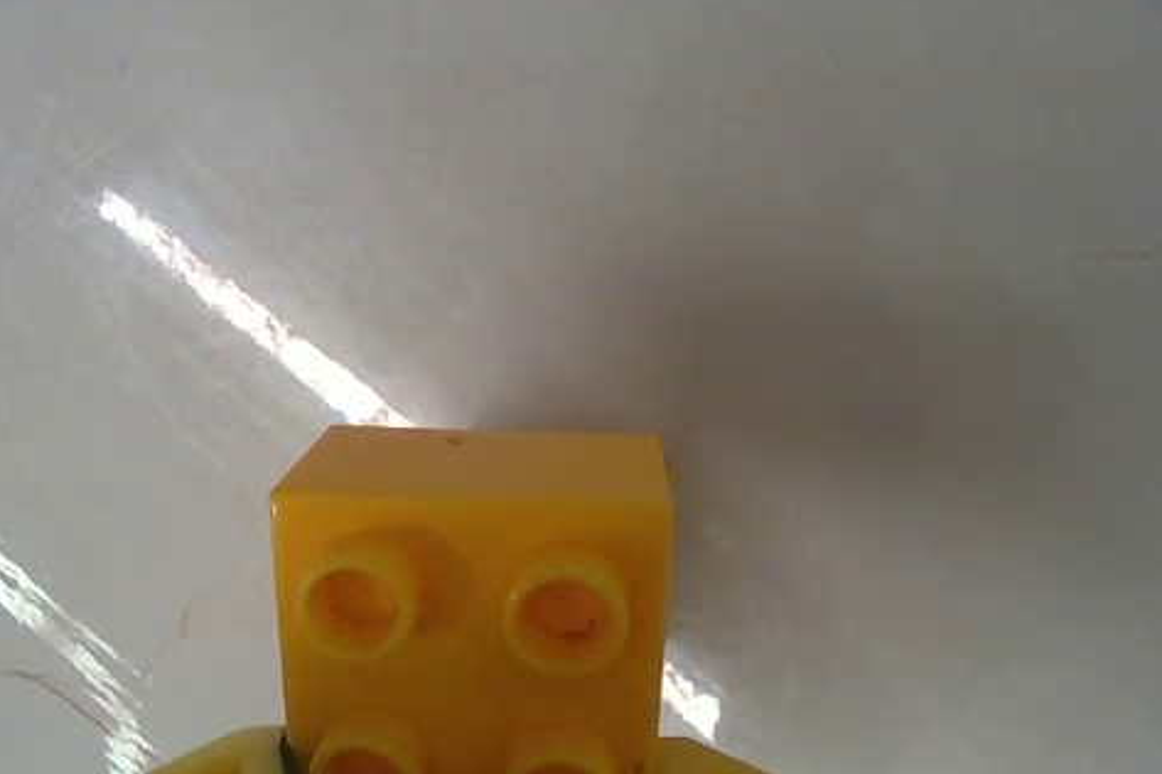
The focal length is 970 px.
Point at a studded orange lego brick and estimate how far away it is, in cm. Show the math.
Location: (475, 578)
Edges: (288, 729), (657, 729)
Size in the image = 657 - 288 = 369 px
Physical size ≈ 3.0 cm
Depth = focal length · physical size / size in the image = 970 · 3.0 / 369 = 7.9 cm
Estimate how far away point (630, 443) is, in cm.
8.9
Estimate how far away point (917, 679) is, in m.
0.129
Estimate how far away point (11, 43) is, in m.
0.136
